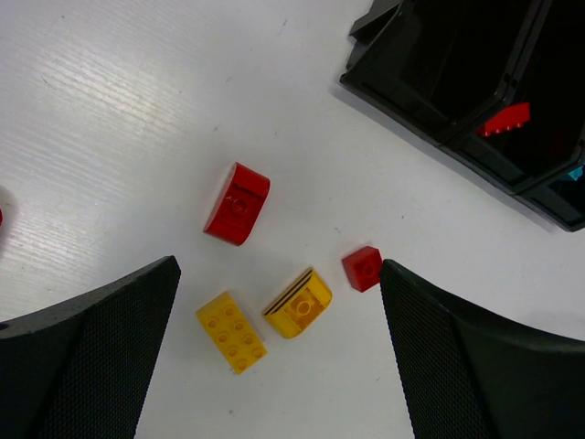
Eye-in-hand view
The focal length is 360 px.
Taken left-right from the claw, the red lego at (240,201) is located 3.5 centimeters to the left.
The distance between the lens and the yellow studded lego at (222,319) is 29.1 centimeters.
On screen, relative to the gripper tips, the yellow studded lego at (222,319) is lower.
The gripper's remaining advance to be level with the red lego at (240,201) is 11.0 centimeters.
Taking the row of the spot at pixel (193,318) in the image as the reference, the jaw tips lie above it.
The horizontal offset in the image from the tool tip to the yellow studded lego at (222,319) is 5.1 centimeters to the left.
